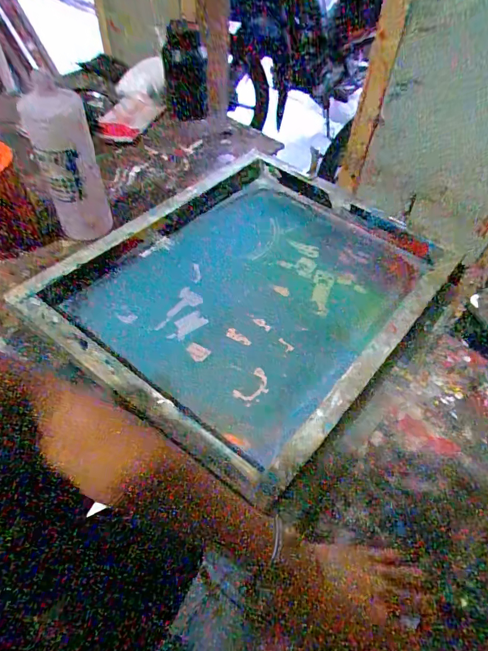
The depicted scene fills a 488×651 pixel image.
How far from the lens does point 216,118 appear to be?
963 millimetres

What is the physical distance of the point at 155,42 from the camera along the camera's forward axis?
951mm

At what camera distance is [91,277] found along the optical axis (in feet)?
2.09

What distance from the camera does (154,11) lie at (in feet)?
2.84

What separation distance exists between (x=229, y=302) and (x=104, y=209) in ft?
0.84

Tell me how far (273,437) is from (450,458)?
0.733 ft

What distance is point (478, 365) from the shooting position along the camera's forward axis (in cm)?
57.7

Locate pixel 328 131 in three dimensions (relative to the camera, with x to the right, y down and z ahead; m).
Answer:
(0.487, -1.101, 2.410)

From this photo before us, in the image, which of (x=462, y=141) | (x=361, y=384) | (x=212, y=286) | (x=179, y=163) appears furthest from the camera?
(x=179, y=163)

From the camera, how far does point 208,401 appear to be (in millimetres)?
522

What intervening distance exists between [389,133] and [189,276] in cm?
47.4

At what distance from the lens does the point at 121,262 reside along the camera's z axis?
66.9 centimetres

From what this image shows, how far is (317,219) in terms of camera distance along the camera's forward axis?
2.603 feet

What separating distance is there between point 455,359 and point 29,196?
67.4 centimetres

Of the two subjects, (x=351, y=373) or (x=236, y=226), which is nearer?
(x=351, y=373)

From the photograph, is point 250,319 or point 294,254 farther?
point 294,254

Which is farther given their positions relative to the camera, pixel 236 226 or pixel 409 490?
pixel 236 226

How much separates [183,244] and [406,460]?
18.78 inches

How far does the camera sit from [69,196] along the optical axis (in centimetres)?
64.1

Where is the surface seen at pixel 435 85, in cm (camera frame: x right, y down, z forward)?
(30.6, -38.1, 67.4)

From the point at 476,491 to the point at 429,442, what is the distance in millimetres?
73

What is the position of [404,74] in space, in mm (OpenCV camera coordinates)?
(263, -406, 691)

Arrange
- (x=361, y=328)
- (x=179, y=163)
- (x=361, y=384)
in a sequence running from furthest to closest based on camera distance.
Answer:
1. (x=179, y=163)
2. (x=361, y=328)
3. (x=361, y=384)
